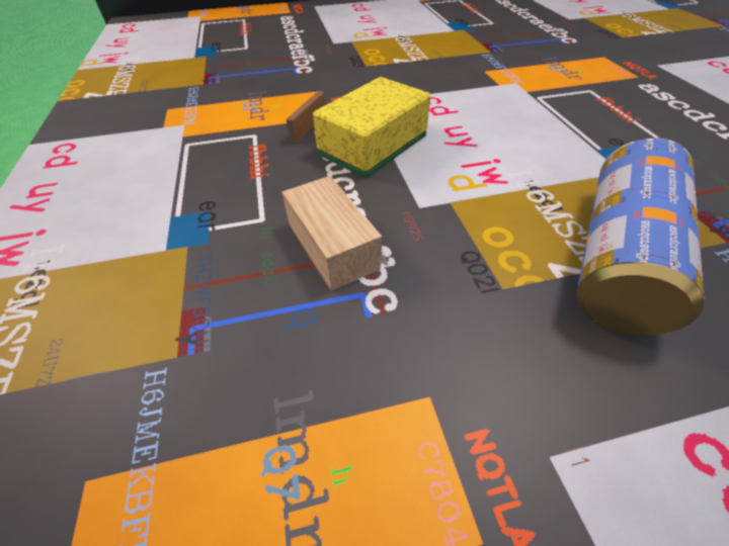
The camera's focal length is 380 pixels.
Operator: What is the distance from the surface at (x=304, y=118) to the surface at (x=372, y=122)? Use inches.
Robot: about 3 inches
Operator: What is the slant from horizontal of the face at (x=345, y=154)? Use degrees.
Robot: about 89°
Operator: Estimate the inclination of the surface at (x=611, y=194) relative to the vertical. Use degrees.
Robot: about 31°
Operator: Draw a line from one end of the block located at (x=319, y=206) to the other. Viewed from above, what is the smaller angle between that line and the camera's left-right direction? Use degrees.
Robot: about 61°
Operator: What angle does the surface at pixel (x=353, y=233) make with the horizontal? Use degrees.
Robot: about 0°
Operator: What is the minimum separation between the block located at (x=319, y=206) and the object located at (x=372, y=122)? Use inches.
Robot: about 2 inches
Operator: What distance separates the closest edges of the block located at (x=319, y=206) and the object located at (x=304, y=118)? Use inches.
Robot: about 4 inches
